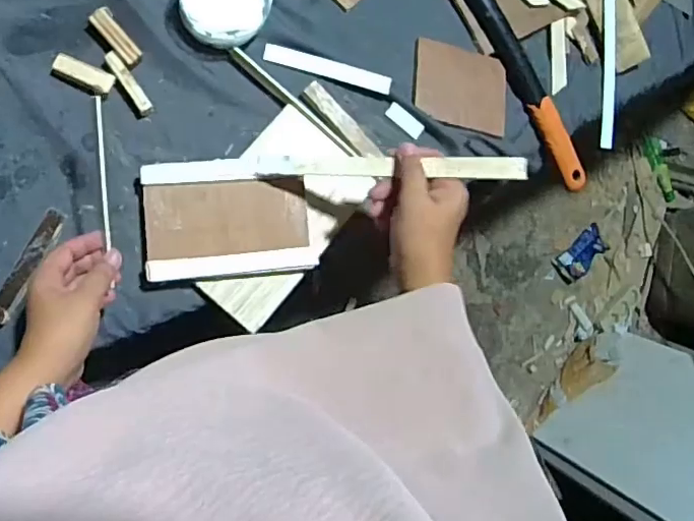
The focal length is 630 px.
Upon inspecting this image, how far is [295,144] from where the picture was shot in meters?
0.607

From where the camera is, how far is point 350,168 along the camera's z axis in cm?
52.4

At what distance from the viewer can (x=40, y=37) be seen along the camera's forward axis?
52.2 centimetres

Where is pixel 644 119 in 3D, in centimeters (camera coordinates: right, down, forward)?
(90.0, -37.3, 164.7)

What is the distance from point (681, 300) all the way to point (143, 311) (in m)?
1.461

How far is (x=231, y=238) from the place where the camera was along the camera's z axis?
0.553 metres

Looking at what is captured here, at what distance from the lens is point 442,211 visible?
0.479 metres

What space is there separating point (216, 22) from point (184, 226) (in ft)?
0.631

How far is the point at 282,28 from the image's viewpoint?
59.5 cm

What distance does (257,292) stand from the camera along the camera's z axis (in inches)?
22.37

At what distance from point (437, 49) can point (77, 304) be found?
0.455 metres

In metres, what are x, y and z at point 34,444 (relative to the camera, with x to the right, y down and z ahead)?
(-0.128, 0.082, 0.234)

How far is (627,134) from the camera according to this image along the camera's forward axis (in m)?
1.671

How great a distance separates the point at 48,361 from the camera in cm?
39.1

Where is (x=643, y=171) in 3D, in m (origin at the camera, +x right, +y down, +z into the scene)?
(0.887, -0.231, 1.667)
